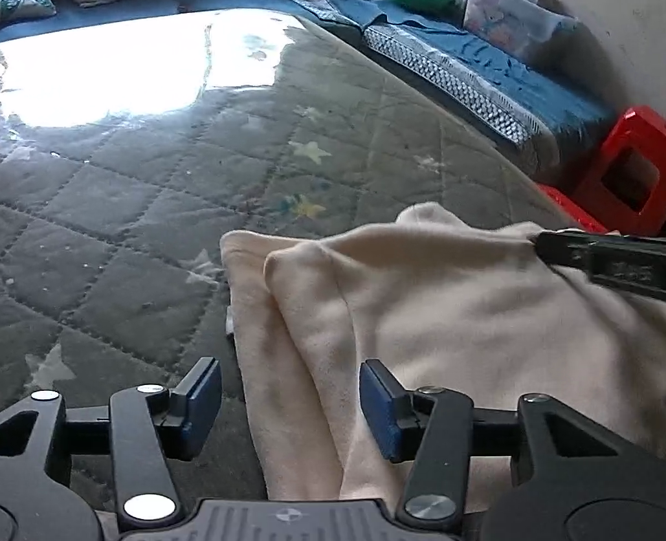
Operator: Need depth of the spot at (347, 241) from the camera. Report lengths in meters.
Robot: 0.229
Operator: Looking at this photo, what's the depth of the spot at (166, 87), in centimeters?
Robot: 35.8
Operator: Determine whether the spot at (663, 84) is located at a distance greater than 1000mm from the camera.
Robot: Yes
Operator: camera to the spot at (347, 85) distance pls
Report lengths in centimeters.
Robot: 42.4
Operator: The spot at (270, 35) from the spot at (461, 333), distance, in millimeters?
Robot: 410
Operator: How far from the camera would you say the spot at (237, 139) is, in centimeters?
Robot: 32.3
